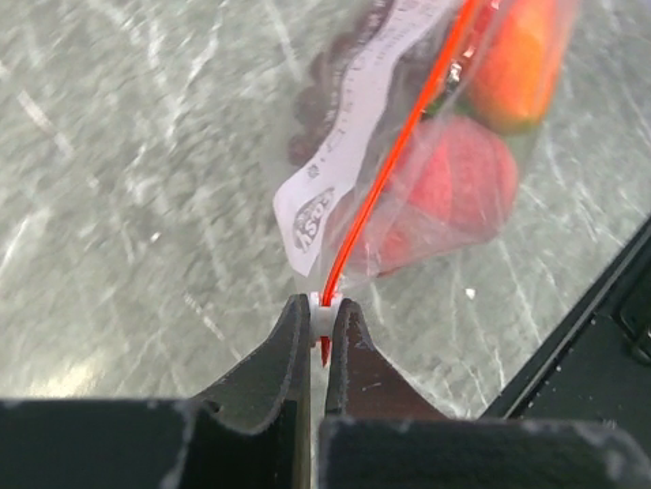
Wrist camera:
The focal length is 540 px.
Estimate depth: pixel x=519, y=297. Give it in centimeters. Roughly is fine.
44 cm
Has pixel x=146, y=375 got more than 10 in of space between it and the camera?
yes
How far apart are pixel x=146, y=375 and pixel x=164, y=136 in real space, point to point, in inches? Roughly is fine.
7 in
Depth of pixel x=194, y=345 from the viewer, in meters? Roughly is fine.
0.36 m
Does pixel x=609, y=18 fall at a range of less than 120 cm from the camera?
yes
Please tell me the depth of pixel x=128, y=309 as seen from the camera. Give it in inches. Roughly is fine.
14 in
